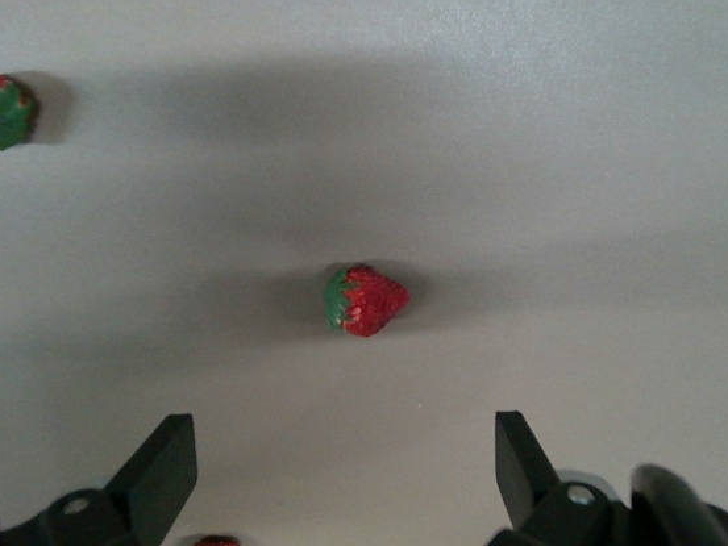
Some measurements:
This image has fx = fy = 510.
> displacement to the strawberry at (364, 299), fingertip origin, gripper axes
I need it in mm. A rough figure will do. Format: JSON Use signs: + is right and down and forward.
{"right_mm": 4, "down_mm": -23, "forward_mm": 66}
